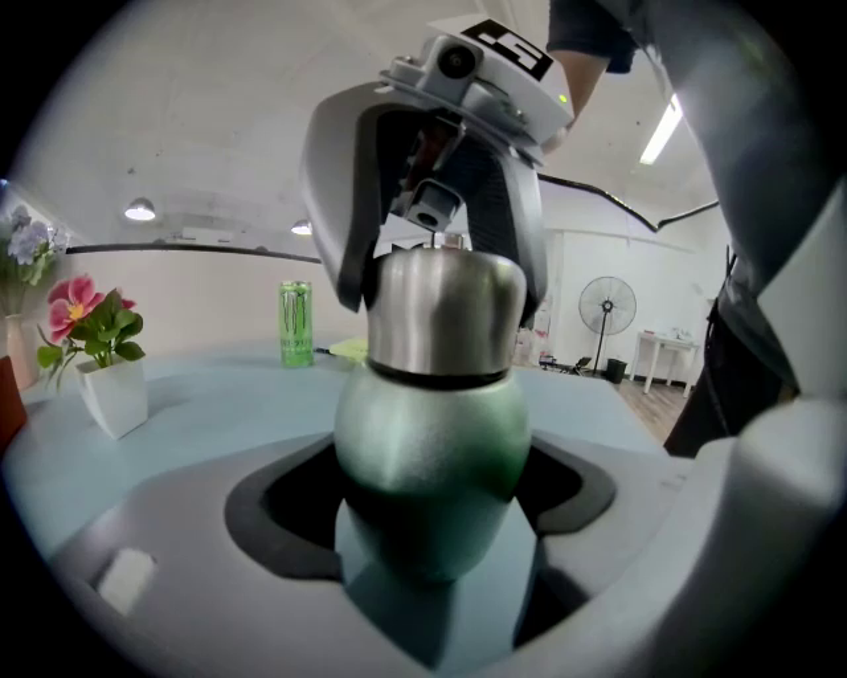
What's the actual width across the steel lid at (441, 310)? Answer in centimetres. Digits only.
5.8

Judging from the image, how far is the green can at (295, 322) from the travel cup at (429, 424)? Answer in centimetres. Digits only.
32.4

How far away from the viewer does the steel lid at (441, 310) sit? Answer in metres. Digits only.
0.062

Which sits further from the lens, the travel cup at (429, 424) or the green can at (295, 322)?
green can

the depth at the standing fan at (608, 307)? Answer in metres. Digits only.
2.159

